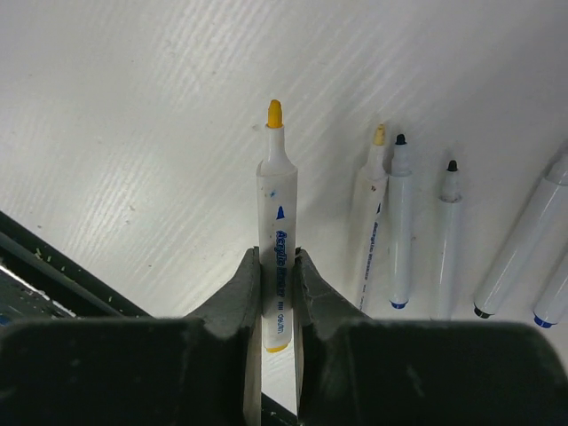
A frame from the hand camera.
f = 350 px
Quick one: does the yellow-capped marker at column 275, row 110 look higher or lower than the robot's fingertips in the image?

Higher

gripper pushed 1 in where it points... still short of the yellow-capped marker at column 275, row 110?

No

